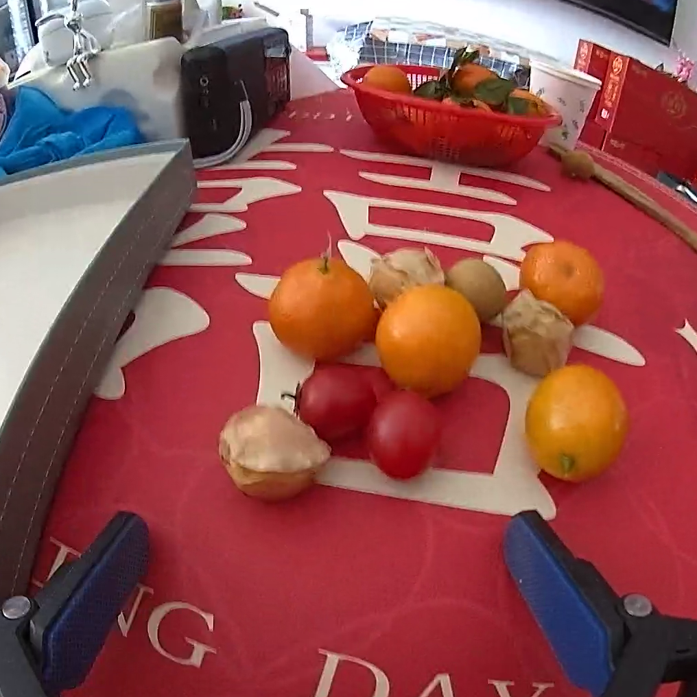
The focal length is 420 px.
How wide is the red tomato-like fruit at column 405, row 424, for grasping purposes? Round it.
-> 2 cm
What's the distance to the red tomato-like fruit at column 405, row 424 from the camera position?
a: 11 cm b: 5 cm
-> a
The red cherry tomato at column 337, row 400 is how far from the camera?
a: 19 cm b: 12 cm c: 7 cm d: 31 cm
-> b
